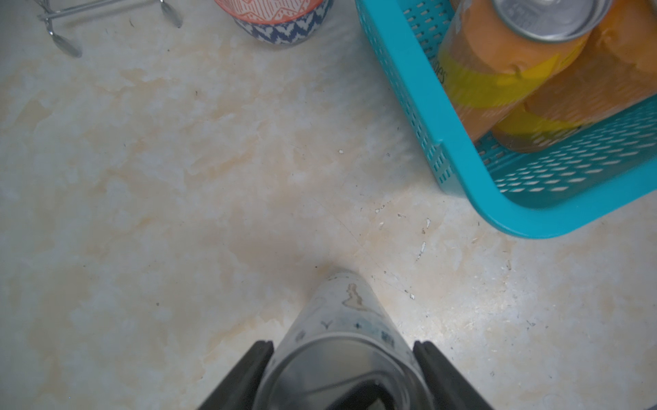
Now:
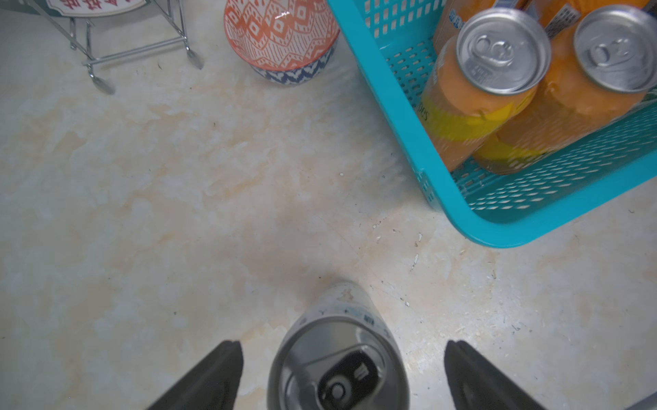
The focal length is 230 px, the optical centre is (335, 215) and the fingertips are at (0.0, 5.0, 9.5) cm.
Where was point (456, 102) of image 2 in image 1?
[485, 55]
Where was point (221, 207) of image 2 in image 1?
[206, 188]
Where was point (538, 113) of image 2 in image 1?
[582, 73]
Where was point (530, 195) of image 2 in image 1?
[565, 176]
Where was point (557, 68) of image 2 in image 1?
[618, 10]
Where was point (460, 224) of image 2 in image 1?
[483, 207]
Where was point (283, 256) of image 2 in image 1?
[276, 243]
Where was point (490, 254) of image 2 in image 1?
[505, 242]
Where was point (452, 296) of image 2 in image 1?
[462, 289]
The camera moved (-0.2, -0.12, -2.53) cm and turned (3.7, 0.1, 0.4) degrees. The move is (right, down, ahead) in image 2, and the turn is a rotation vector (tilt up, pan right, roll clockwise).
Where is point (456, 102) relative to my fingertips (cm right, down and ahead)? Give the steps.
Same point in image 1: (485, 55)
Lens distortion: small
Without the rotation = (485, 55) rotated by (-3.7, -0.1, -0.4) degrees = (477, 75)
Shift in y = 75 - 102 = -27 px
Pixels from centre = 75 - 215 = -140 px
Depth = (focal length × move down - pixels from centre × move ahead) / shift = (230 × (-0.12) - (-140) × (-2.53)) / (-27) = (-27.6 - 354.2) / (-27) = -381.8 / (-27) = 14.1 cm
Right of the camera ≈ 7.4 cm
Down from the camera ≈ -6.5 cm
From the fingertips = (right, down, depth) - fingertips = (7.4, -6.5, 14.1) - (0.0, 5.0, 9.5) = (7.4, -11.5, 4.6) cm
Would the fingertips close on that exact spot? no
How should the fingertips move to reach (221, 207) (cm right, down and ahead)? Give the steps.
Same point in image 1: (206, 188)
Lens distortion: small
Without the rotation = (206, 188) rotated by (-3.7, -0.1, -0.4) degrees = (206, 204)
Shift in x = 206 - 221 = -15 px
Pixels from centre = 206 - 335 = -129 px
Depth = (focal length × move right - pixels from centre × move ahead) / shift = (230 × (-0.2) - (-129) × (-2.53)) / (-15) = (-46 - 326.37) / (-15) = -372.37 / (-15) = 24.8 cm
Right of the camera ≈ -12.3 cm
Down from the camera ≈ -0.7 cm
From the fingertips = (right, down, depth) - fingertips = (-12.3, -0.7, 24.8) - (0.0, 5.0, 9.5) = (-12.3, -5.7, 15.3) cm
Would the fingertips close on that exact spot? no
